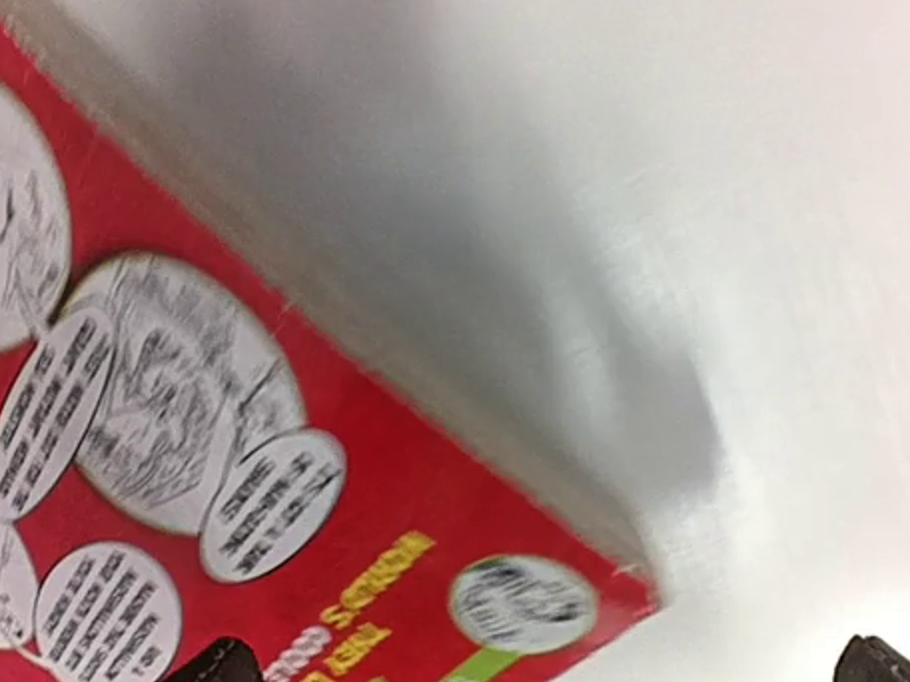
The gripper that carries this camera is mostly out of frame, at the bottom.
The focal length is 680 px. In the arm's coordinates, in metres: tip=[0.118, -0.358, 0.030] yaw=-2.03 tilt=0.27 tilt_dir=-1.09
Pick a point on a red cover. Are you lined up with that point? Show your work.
Red cover: pixel (170, 473)
Spot straight below the gripper: (545, 629)
Gap right in the image ≈ -0.060 m
Gap up in the image ≈ 0.029 m
Image right, in the arm's axes = (cos(yaw), sin(yaw)) = (cos(-2.03), sin(-2.03)) = (-0.443, -0.896)
Image up, in the arm's axes = (-sin(yaw), cos(yaw)) = (0.896, -0.443)
Move = gap right × image right + gap up × image up = -0.060 × (-0.443, -0.896) + 0.029 × (0.896, -0.443) = (0.053, 0.041) m
New position = tip + move = (0.118, -0.358) + (0.053, 0.041) = (0.171, -0.317) m
Distance to move = √(0.053² + 0.041²) = 0.067 m
Lined up (within 0.02 m)? 0.067 ≥ 0.02, so no
